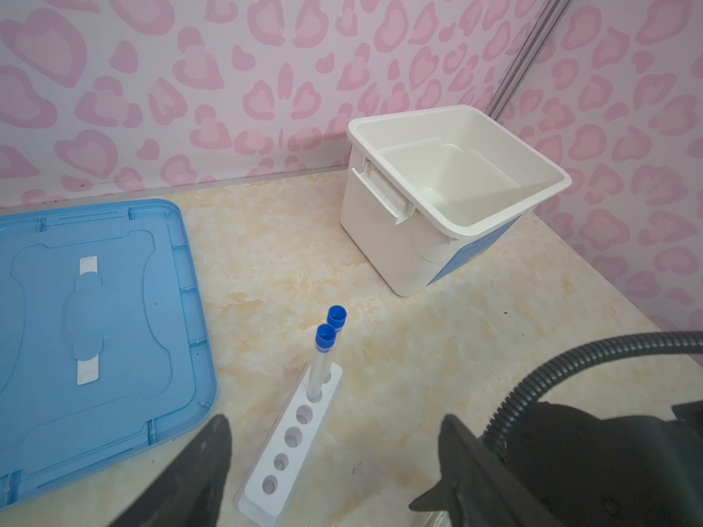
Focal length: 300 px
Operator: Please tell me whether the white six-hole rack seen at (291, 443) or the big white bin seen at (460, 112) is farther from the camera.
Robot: The big white bin lies farther out.
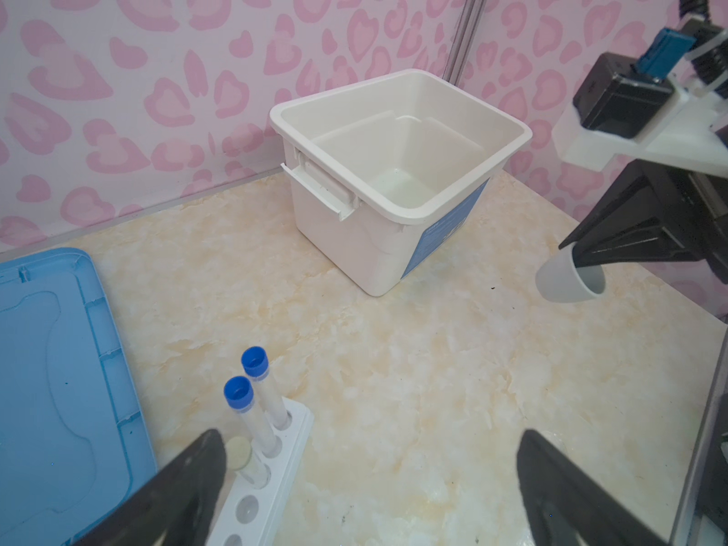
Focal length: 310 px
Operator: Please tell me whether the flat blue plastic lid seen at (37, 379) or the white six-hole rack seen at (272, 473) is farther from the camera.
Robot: The flat blue plastic lid lies farther out.
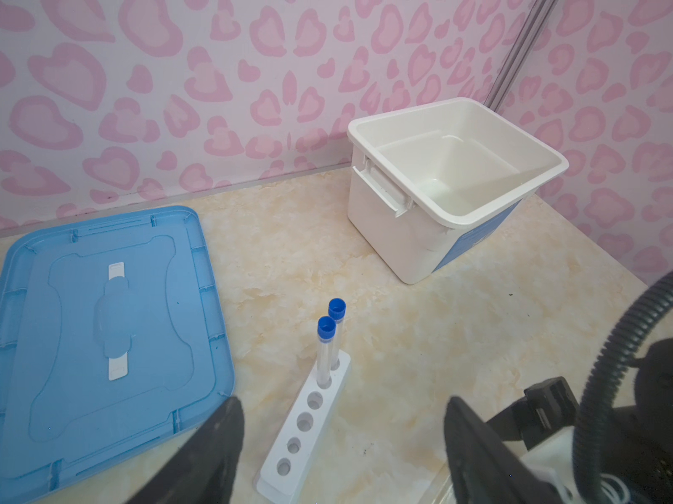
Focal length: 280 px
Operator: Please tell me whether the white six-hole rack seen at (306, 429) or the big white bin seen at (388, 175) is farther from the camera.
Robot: The big white bin lies farther out.
